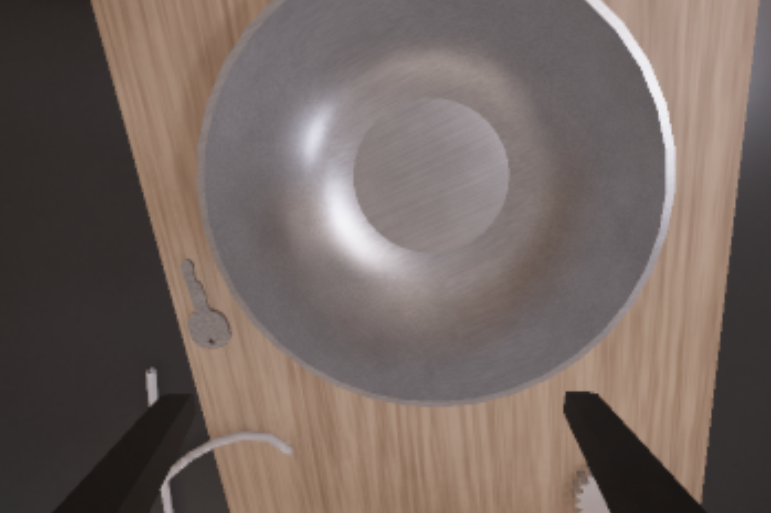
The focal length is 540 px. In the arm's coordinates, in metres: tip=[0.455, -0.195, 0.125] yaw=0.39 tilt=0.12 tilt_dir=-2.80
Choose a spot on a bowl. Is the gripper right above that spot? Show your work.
Bowl: pixel (436, 171)
Going straight down, the gripper lands at: (422, 197)
Error right in the picture: about 0.007 m
Error up in the picture: about 0.013 m
Picture right, in the arm's axes = (cos(yaw), sin(yaw)) = (cos(0.39), sin(0.39)) = (0.925, 0.380)
Picture up, in the arm's axes = (-sin(yaw), cos(yaw)) = (-0.380, 0.925)
Move = error right * picture right + error up * picture up = 0.007 * (0.925, 0.380) + 0.013 * (-0.380, 0.925) = (0.002, 0.015) m
New position = tip + move = (0.455, -0.195) + (0.002, 0.015) = (0.457, -0.180) m
Distance to move = sqrt(0.002^2 + 0.015^2) = 0.015 m
Lined up (within 0.02 m)? 0.015 < 0.02, so yes
